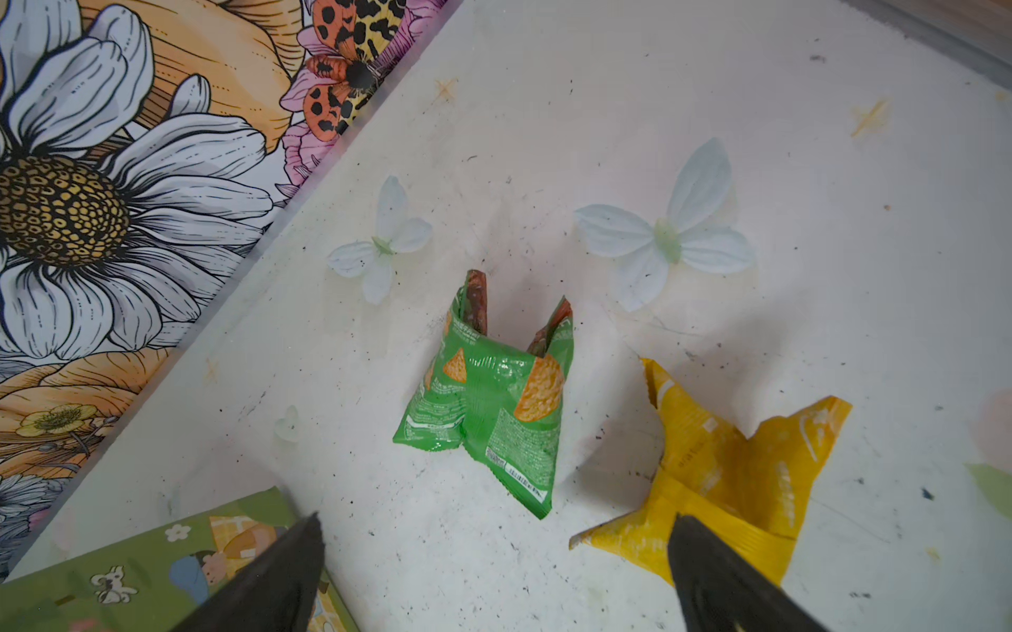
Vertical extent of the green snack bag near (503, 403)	8.5 cm
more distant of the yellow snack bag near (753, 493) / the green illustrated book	the green illustrated book
